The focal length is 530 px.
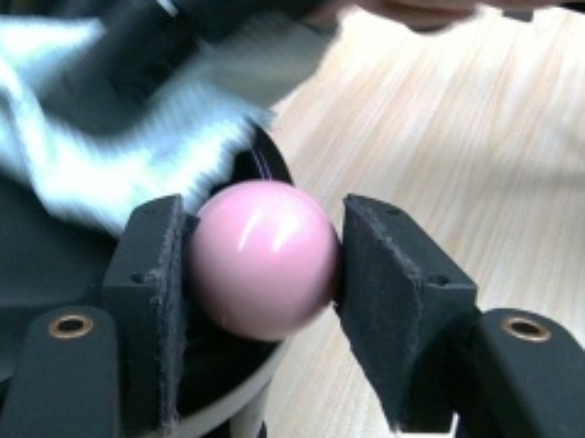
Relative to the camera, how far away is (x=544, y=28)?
1.414 ft

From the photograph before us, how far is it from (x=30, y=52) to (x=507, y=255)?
0.801 feet

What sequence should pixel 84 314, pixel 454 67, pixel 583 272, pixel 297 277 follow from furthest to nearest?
pixel 454 67, pixel 583 272, pixel 297 277, pixel 84 314

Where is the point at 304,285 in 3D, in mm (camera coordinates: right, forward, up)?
(2, 91, -11)

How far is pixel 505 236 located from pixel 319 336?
120mm

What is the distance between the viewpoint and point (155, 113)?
0.483ft

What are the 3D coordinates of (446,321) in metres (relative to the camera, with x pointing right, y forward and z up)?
(0.020, 0.075, -0.014)

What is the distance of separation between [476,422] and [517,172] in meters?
0.282

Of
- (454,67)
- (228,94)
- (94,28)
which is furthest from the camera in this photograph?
(454,67)

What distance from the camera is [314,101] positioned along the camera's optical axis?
34.3cm

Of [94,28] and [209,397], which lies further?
[94,28]

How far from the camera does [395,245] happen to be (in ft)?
0.275

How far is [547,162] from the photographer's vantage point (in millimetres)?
336

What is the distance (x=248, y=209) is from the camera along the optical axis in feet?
0.303

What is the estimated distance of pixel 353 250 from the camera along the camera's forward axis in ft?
0.318

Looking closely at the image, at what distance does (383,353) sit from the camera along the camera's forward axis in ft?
0.274

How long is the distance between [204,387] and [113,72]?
0.085 m

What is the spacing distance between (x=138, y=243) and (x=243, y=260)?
1.8 centimetres

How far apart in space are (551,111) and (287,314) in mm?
335

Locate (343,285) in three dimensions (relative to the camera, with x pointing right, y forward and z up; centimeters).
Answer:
(0.9, 10.0, -1.2)

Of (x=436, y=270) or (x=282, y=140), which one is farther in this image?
(x=282, y=140)

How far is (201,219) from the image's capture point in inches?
3.73

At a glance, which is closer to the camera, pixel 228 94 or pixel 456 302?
pixel 456 302
